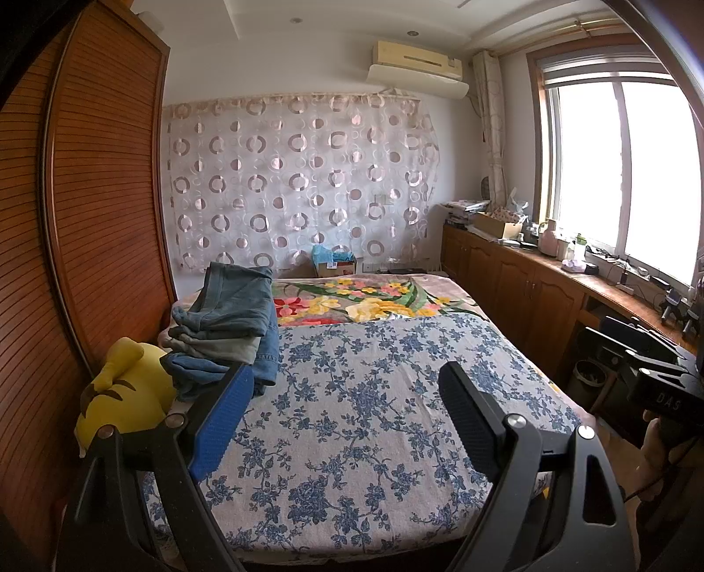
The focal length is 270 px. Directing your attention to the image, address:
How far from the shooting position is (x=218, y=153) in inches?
66.18

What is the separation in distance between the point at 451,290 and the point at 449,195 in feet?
3.696

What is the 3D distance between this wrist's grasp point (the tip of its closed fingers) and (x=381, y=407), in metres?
0.287

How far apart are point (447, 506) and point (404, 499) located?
0.053 m

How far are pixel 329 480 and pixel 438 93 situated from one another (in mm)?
2497

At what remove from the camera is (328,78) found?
5.216 ft

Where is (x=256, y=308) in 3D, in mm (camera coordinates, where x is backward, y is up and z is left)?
(-427, -17, 143)

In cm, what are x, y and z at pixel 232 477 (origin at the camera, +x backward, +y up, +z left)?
(-25.7, -21.6, 13.5)

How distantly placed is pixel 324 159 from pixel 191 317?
6.046ft

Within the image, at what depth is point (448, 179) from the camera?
6.770 ft

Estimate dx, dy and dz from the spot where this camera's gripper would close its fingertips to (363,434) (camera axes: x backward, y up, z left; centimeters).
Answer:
(-20.3, -14.9, -2.5)

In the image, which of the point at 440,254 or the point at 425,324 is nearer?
the point at 425,324

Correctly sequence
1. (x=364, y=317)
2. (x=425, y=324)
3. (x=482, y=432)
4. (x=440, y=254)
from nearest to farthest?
(x=482, y=432) → (x=425, y=324) → (x=364, y=317) → (x=440, y=254)

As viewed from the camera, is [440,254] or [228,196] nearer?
[228,196]

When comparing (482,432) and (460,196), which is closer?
(482,432)

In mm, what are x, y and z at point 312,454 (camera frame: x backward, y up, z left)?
(-302, -198, 41)

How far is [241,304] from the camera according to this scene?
43.4 cm

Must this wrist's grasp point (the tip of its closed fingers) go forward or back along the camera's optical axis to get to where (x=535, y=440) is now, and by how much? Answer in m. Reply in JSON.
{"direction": "back", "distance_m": 0.073}

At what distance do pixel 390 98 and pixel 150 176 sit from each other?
1.802 meters

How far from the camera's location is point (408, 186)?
202.8cm

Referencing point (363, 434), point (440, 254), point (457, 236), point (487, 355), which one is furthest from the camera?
point (440, 254)

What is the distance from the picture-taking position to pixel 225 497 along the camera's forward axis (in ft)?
0.751

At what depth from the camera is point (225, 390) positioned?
89 mm

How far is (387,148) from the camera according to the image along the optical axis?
1.885 metres

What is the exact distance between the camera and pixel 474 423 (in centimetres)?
7.7

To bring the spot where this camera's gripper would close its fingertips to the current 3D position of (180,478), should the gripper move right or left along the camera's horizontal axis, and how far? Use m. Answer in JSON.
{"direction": "left", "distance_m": 0.041}

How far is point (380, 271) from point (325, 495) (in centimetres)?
205.1
